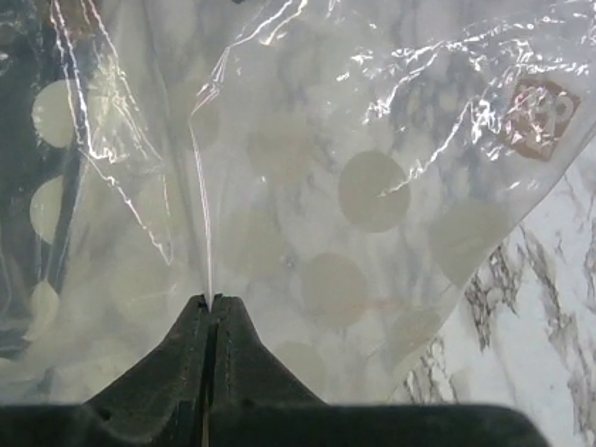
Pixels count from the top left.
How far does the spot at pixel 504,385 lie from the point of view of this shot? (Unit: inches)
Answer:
21 inches, roughly.
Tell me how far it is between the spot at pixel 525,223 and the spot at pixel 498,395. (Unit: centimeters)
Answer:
I get 18 centimeters.
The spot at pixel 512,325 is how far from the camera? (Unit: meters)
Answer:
Estimated at 0.55 meters.
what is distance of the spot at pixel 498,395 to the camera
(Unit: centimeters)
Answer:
It's 52 centimeters away.
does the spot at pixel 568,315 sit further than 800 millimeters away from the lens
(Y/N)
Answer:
N
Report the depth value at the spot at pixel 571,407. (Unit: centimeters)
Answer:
Close to 55 centimeters.
